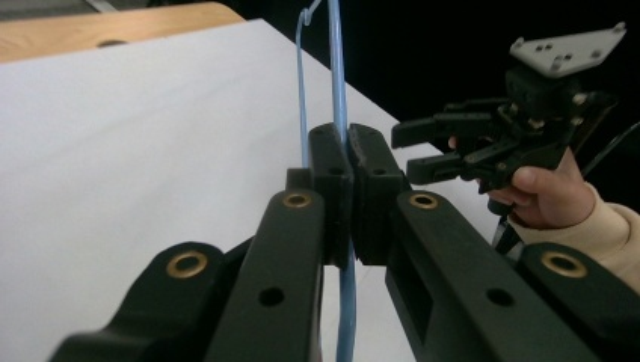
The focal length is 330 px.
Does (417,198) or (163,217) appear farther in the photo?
(163,217)

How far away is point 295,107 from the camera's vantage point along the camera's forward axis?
441mm

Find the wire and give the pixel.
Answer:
[337,91]

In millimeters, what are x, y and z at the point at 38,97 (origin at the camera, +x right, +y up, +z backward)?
(-260, 77, -301)

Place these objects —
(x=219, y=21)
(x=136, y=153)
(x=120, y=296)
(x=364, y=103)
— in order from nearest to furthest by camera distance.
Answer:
(x=120, y=296), (x=136, y=153), (x=364, y=103), (x=219, y=21)

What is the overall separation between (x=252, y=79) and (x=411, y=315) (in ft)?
1.400

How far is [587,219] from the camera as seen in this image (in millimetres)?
282

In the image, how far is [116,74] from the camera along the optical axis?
358mm

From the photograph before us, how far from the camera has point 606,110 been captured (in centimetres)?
24.3

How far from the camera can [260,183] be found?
33.5cm

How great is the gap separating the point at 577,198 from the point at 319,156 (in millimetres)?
283

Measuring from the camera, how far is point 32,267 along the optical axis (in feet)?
0.704

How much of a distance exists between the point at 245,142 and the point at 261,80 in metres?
0.131

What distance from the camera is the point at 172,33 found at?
1.576ft

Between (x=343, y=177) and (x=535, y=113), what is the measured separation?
236mm

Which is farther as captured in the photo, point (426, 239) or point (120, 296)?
point (120, 296)

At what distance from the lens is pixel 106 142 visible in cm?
29.8

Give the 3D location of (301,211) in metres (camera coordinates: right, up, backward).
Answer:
(-0.004, -0.007, -0.074)
